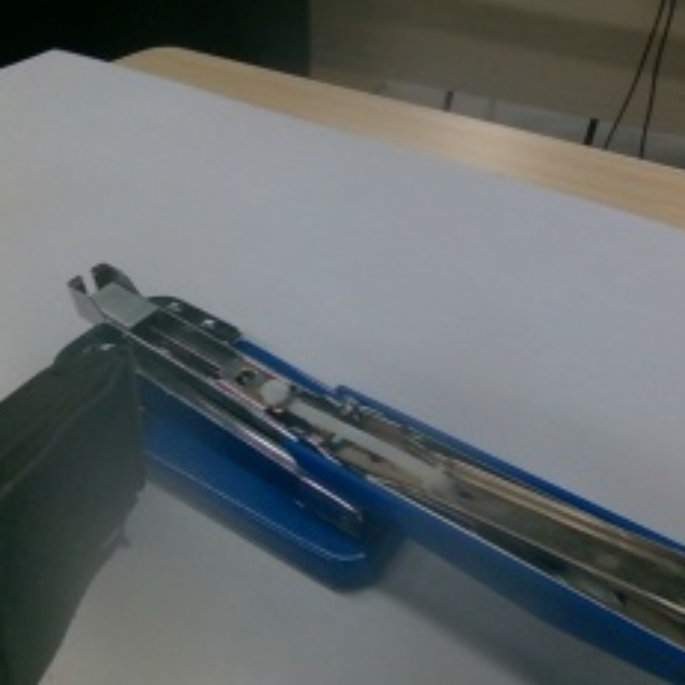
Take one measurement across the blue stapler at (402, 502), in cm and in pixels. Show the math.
Real size ≈ 4.6 cm
Opposite edges: (363, 585), (438, 430)
Apparent size = √((438 - 363)² + (585 - 430)²) = 172 px
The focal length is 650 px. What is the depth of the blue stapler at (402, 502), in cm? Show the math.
Depth = focal length · real size / apparent size = 650 · 4.6 / 172 = 17.4 cm
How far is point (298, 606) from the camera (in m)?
0.167
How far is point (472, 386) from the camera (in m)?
0.224
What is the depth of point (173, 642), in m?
0.161
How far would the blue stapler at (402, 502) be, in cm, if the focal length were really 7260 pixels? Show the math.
Depth = focal length · real size / apparent size = 7260 · 4.6 / 172 = 194.2 cm
